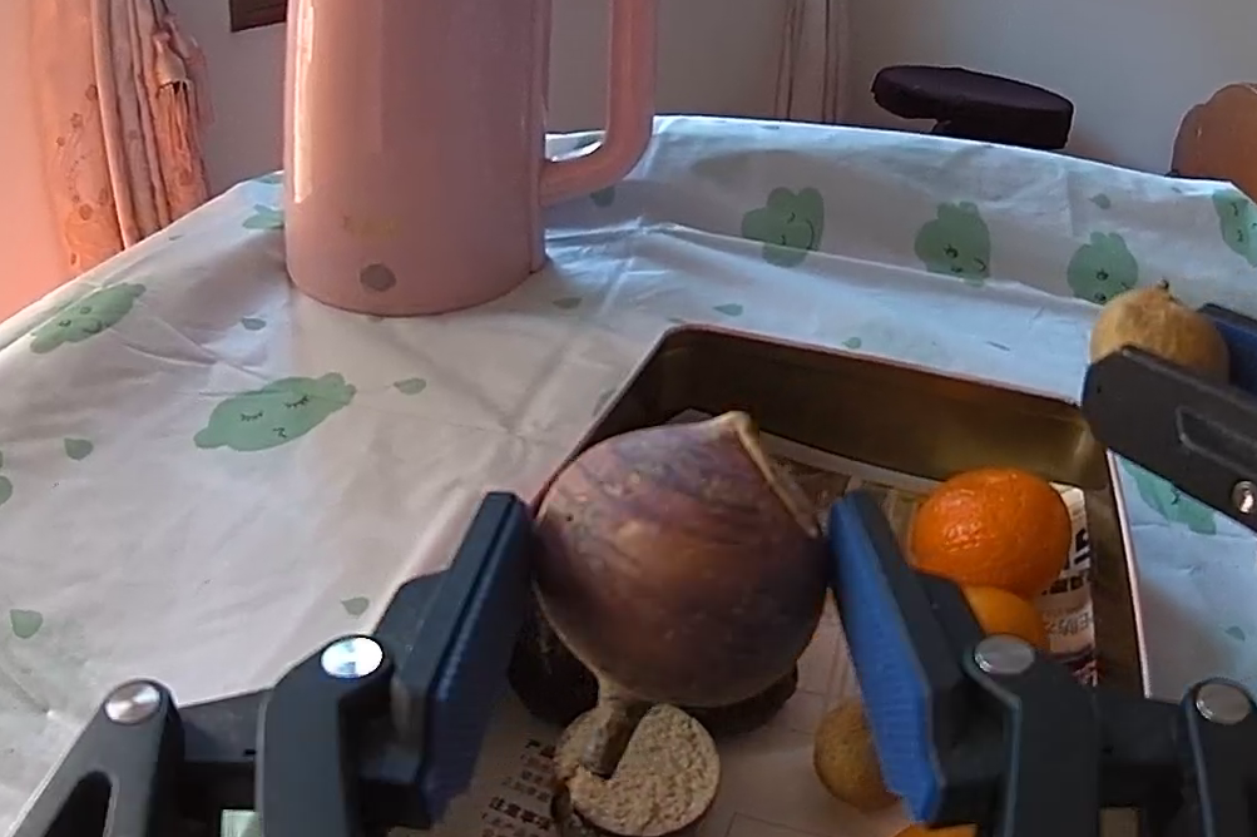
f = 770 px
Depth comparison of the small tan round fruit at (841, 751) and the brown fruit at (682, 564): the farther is the small tan round fruit.
